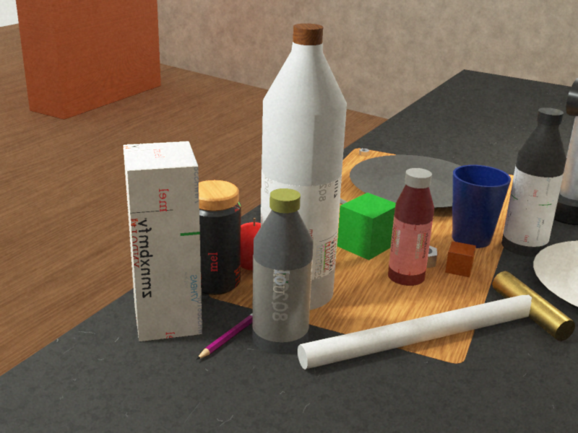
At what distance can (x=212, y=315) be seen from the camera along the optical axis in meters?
0.811

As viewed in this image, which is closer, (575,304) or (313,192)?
(313,192)

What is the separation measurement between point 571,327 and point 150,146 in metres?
0.489

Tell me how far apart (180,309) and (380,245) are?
305 mm

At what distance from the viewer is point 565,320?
778 mm

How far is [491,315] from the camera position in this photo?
2.604ft

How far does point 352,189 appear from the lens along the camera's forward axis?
1.138 m

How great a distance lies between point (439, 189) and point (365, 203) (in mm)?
238

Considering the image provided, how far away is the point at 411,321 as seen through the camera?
2.517 ft

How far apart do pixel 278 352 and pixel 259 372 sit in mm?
36

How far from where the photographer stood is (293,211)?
69.8 centimetres

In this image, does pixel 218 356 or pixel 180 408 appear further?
pixel 218 356

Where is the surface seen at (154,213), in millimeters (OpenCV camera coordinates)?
(-130, -3, 701)

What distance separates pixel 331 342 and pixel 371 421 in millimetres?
95

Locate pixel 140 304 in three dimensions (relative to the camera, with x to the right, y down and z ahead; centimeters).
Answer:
(-15.2, 9.1, 74.1)

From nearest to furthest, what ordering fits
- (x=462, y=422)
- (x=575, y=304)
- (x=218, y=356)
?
(x=462, y=422) < (x=218, y=356) < (x=575, y=304)

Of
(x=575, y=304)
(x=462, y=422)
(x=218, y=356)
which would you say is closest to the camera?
(x=462, y=422)

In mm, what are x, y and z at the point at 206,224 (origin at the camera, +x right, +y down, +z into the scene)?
(-91, 8, 801)

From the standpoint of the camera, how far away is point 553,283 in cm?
87.3

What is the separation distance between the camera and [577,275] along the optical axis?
91.1 cm

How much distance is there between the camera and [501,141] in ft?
4.473

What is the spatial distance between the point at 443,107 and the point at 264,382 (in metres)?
0.996

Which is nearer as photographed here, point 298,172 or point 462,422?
point 462,422
